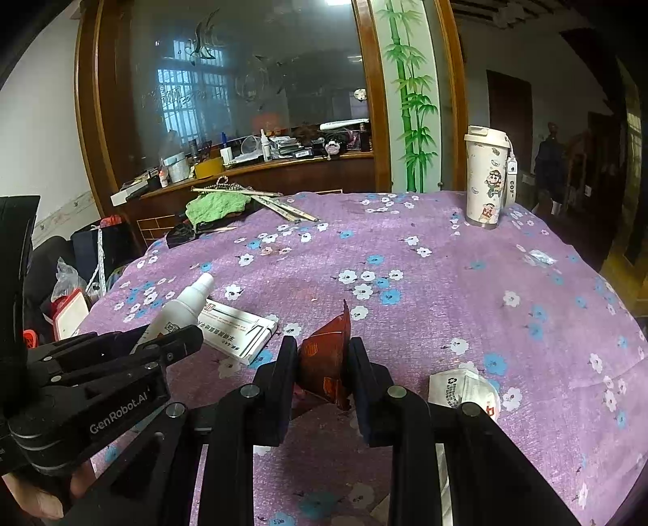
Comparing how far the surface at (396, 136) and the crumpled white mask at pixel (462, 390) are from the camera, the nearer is the crumpled white mask at pixel (462, 390).
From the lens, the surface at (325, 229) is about 0.417 metres away.
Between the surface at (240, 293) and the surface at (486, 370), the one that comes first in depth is the surface at (486, 370).
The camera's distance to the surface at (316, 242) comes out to 0.384 metres.
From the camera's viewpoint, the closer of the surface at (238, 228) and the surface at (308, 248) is the surface at (308, 248).
